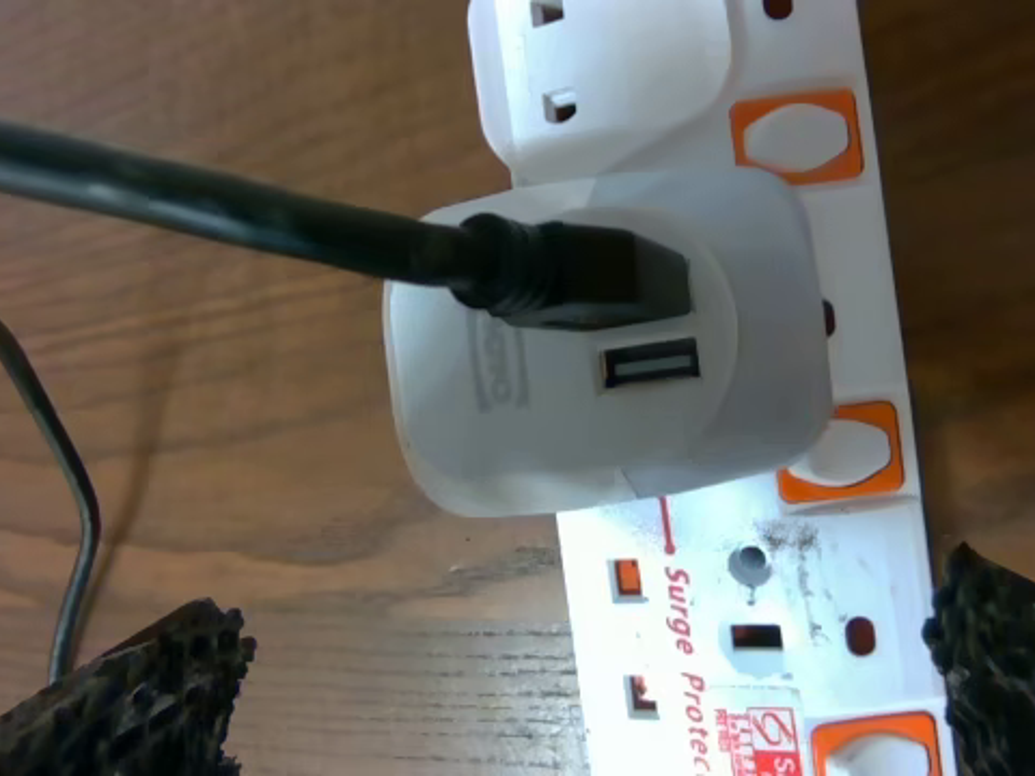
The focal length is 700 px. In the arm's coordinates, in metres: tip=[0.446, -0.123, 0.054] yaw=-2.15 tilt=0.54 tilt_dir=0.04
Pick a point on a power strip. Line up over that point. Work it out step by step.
Power strip: at (751, 580)
Going straight down, the gripper lands at: (625, 571)
Offset right in the picture: about 0.023 m
Offset up in the picture: about 0.001 m
Picture right, in the arm's axes = (cos(yaw), sin(yaw)) = (cos(-2.15), sin(-2.15)) = (-0.547, -0.837)
Picture up, in the arm's axes = (-sin(yaw), cos(yaw)) = (0.837, -0.547)
Move = offset right * picture right + offset up * picture up = 0.023 * (-0.547, -0.837) + 0.001 * (0.837, -0.547) = (-0.012, -0.020) m
Target = tip + move = (0.446, -0.123) + (-0.012, -0.020) = (0.434, -0.143) m
Length of the move = sqrt((-0.012)^2 + (-0.020)^2) = 0.023 m
Already lined up (within 0.02 m)? 0.023 >= 0.02, so no
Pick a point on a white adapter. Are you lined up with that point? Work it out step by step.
White adapter: at (555, 421)
Going straight down, the gripper lands at: (625, 571)
Offset right in the picture: about -0.002 m
Offset up in the picture: about 0.030 m
Picture right, in the arm's axes = (cos(yaw), sin(yaw)) = (cos(-2.15), sin(-2.15)) = (-0.547, -0.837)
Picture up, in the arm's axes = (-sin(yaw), cos(yaw)) = (0.837, -0.547)
Move = offset right * picture right + offset up * picture up = -0.002 * (-0.547, -0.837) + 0.030 * (0.837, -0.547) = (0.026, -0.015) m
Target = tip + move = (0.446, -0.123) + (0.026, -0.015) = (0.472, -0.138) m
Length of the move = sqrt(0.026^2 + (-0.015)^2) = 0.030 m
Lined up (within 0.02 m)? 0.030 >= 0.02, so no
